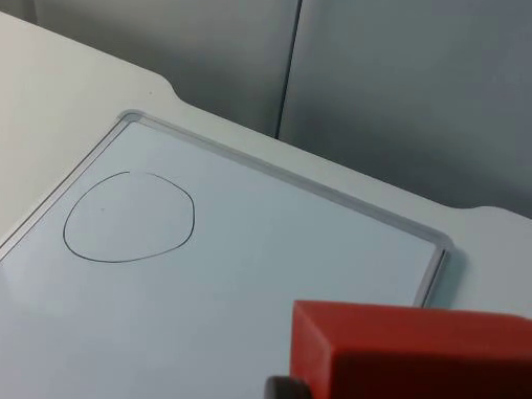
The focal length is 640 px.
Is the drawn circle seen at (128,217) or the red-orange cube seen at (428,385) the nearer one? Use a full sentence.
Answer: When the drawn circle seen at (128,217) and the red-orange cube seen at (428,385) are compared by distance to the camera, the closer is the red-orange cube.
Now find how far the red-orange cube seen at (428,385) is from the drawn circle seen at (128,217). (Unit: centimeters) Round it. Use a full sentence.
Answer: Going straight from the drawn circle seen at (128,217) to the red-orange cube seen at (428,385) covers 57 centimeters.
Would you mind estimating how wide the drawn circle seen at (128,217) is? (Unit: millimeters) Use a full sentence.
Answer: The true width of the drawn circle seen at (128,217) is 130 millimeters.
